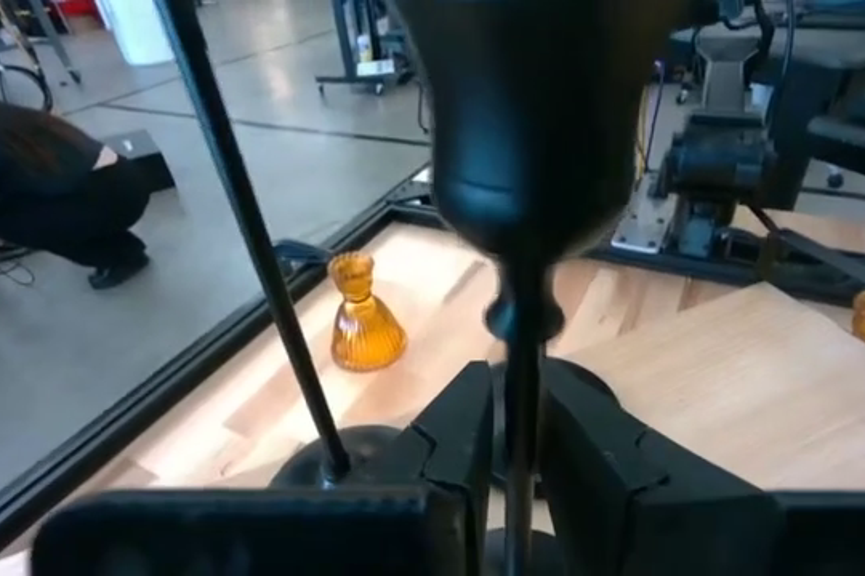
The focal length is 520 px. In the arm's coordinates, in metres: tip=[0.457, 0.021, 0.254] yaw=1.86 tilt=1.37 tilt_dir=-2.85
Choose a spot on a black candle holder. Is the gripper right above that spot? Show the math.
Black candle holder: at (537, 128)
Where the gripper would land: below the picture
Offset right in the picture ≈ 0.000 m
Offset up in the picture ≈ -0.017 m, after correcting for the viewing angle (in raw pixels, the point is above the landing spot)
Picture right, in the arm's axes = (cos(yaw), sin(yaw)) = (cos(1.86), sin(1.86)) = (-0.285, 0.958)
Picture up, in the arm's axes = (-sin(yaw), cos(yaw)) = (-0.958, -0.285)
Move = offset right × picture right + offset up × picture up = 0.000 × (-0.285, 0.958) + (-0.017) × (-0.958, -0.285) = (0.016, 0.005) m
Target = tip + move = (0.457, 0.021) + (0.016, 0.005) = (0.473, 0.026) m
Distance to move = √(0.016² + 0.005²) = 0.017 m
Lined up (within 0.02 m)? 0.017 < 0.02, so yes
